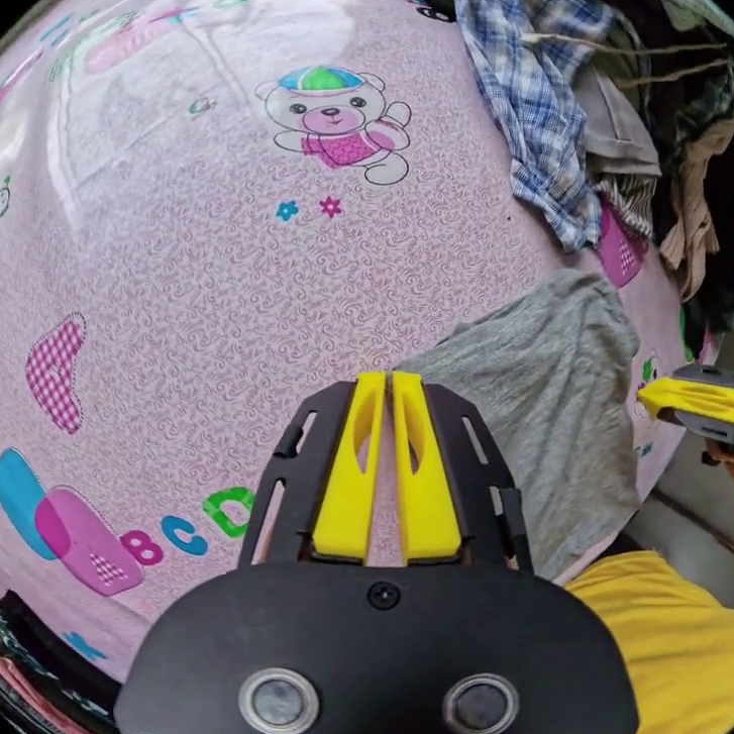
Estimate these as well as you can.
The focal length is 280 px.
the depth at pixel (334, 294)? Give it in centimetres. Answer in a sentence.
Pixel (334, 294) sits 22.2 centimetres from the camera.
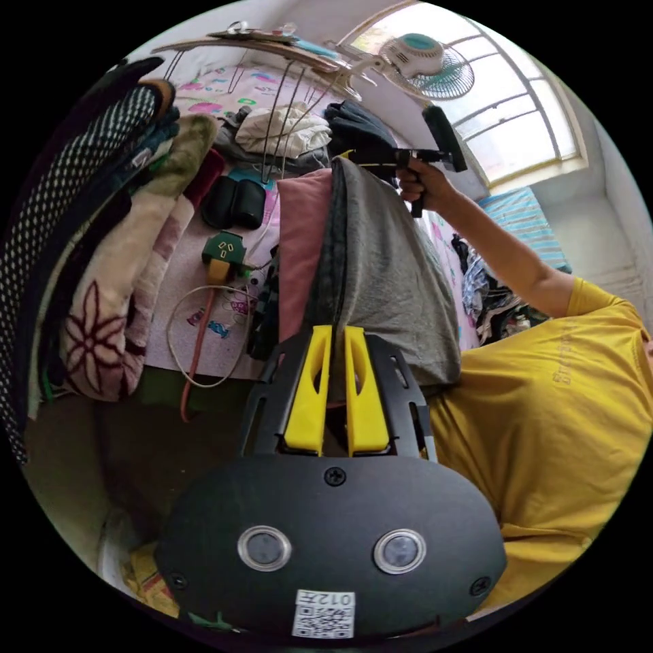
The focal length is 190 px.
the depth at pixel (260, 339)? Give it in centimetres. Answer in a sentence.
Pixel (260, 339) sits 28.0 centimetres from the camera.
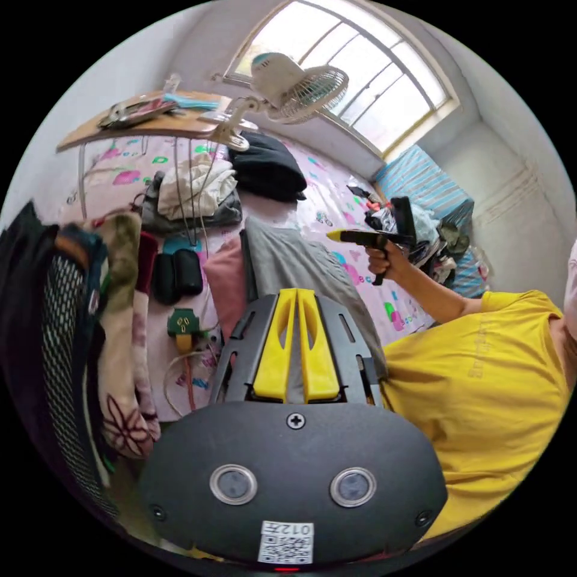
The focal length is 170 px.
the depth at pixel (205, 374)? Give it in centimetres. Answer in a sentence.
Pixel (205, 374) sits 38.7 centimetres from the camera.
